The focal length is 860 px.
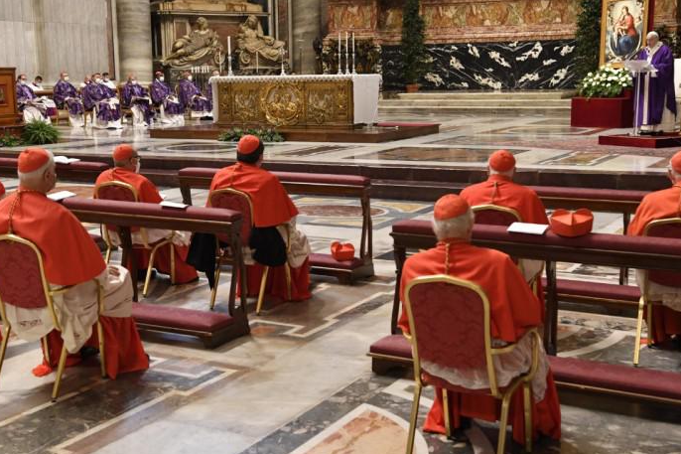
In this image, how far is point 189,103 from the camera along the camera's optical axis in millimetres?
22441

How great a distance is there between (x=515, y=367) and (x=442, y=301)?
17.7 inches

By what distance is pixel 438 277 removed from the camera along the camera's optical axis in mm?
3324

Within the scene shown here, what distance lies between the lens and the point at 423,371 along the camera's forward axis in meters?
3.60

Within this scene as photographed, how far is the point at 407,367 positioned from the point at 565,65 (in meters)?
19.2

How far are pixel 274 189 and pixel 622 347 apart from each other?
2.53 meters

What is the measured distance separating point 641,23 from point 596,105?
109 inches

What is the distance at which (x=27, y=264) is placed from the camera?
4295 millimetres

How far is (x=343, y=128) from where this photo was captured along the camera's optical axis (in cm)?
1559

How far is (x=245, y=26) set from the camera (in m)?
25.3

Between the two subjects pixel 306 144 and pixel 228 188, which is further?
pixel 306 144

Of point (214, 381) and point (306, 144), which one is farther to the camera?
point (306, 144)

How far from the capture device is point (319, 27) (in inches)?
1049

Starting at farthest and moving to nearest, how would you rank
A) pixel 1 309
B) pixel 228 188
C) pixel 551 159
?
pixel 551 159, pixel 228 188, pixel 1 309

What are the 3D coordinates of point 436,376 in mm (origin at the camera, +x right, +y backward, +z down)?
(395, -3558, 615)

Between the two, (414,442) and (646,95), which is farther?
(646,95)

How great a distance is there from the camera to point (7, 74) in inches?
664

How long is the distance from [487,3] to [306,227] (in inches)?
632

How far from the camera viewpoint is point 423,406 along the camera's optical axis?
13.9ft

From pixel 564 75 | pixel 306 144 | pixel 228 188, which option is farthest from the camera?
pixel 564 75

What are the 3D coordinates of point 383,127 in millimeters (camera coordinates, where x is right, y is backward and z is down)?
(812, -16250, -1870)

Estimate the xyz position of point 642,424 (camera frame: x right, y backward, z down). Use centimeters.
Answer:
(139, -399, 91)

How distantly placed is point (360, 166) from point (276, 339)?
22.0ft
